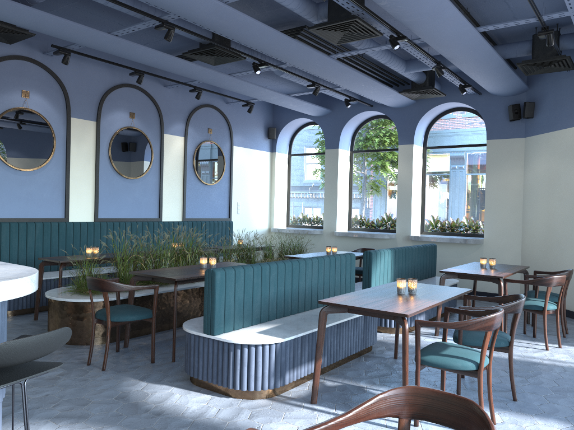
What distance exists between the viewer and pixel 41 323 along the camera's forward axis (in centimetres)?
585

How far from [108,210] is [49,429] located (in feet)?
16.7

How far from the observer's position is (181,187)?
29.6 feet

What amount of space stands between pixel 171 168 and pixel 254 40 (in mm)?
3652

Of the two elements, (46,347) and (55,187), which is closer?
(46,347)

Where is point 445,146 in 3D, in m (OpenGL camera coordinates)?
(2.97, 1.28, -9.31)

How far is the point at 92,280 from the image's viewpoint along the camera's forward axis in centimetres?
426

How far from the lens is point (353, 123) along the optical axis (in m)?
10.2

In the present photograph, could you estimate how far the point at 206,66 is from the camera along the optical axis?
28.7 feet

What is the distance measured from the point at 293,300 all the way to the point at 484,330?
1835mm

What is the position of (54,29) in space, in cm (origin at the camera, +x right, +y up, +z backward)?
(-264, 210, -564)

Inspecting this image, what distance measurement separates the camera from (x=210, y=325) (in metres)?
3.75

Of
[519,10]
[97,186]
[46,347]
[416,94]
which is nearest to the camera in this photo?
[46,347]

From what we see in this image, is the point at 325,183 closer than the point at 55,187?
No

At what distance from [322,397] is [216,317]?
1007mm

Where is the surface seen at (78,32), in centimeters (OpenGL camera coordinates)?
(-242, 212, -578)

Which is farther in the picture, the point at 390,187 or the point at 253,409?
the point at 390,187

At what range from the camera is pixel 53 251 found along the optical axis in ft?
23.1

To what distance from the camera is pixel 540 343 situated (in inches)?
217

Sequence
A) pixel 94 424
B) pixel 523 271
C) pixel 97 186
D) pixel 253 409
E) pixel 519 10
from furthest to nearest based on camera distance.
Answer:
pixel 97 186 > pixel 523 271 > pixel 519 10 > pixel 253 409 > pixel 94 424

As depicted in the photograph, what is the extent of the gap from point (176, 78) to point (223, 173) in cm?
206

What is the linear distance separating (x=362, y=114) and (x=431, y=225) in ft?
8.49

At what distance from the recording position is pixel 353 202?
34.4 feet
